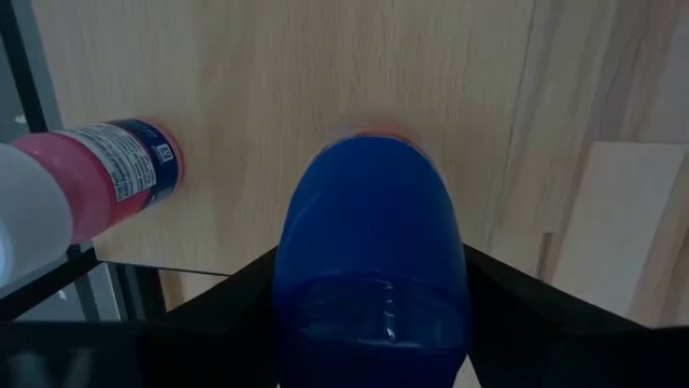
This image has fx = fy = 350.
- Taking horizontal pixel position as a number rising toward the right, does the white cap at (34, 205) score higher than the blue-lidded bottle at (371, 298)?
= no
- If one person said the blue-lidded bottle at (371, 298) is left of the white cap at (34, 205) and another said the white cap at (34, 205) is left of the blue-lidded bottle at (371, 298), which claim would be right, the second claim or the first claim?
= the second claim
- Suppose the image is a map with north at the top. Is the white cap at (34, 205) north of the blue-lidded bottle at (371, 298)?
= yes
